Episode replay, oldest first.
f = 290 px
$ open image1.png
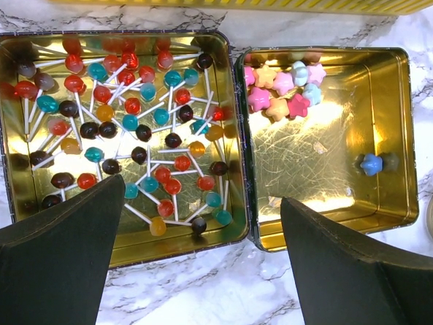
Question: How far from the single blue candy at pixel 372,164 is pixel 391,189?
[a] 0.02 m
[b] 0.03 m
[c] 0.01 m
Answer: b

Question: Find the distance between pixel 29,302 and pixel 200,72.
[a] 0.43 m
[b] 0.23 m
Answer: b

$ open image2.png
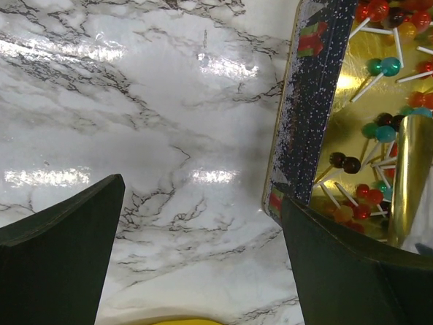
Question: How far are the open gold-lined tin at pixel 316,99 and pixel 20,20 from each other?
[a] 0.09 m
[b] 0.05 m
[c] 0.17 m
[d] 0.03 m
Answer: c

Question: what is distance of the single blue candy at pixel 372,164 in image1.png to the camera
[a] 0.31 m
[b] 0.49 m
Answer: a

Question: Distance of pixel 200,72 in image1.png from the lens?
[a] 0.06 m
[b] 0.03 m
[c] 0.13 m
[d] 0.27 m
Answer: d

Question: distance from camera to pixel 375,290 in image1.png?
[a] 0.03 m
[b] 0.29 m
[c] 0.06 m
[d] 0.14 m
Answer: c

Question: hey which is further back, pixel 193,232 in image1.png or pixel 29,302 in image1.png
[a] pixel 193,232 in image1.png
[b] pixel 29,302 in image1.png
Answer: a

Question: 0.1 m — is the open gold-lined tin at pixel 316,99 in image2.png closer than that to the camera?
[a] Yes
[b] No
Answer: b

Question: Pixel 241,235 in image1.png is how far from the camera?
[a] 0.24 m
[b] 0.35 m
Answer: a

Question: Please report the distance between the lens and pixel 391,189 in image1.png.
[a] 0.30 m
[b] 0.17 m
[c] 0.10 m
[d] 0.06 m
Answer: a

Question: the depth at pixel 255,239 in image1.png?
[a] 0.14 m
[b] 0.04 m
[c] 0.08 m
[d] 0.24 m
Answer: d

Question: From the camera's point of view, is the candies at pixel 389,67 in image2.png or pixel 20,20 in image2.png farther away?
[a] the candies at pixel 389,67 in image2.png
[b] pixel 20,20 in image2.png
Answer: a

